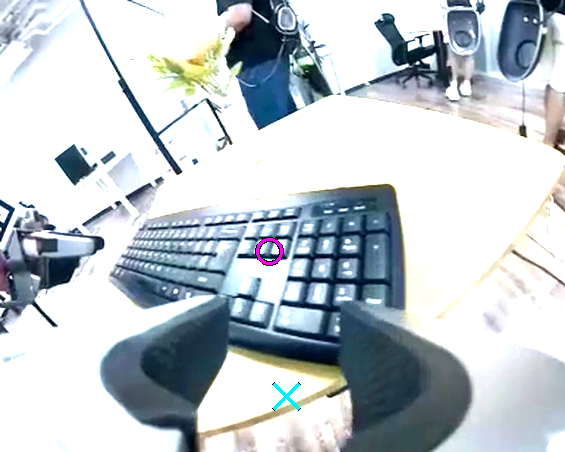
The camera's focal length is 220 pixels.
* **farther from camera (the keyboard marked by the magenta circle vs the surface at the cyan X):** the keyboard marked by the magenta circle
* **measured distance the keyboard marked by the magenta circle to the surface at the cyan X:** 12 centimeters
